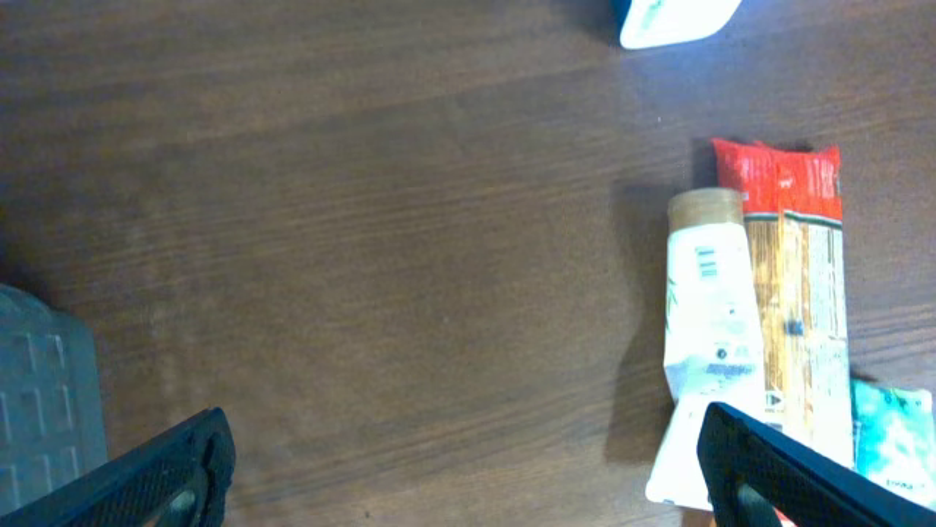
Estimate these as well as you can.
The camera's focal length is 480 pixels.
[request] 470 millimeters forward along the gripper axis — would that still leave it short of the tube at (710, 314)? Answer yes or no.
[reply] no
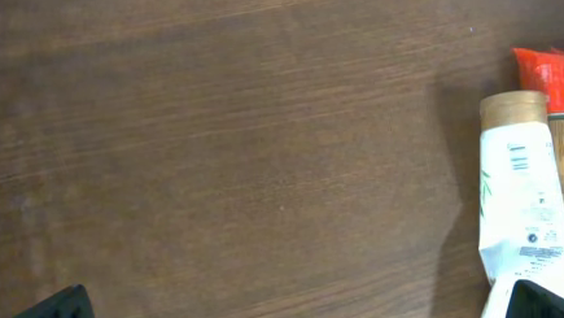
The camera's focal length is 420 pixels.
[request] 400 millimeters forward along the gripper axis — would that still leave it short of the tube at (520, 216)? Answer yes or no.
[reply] no
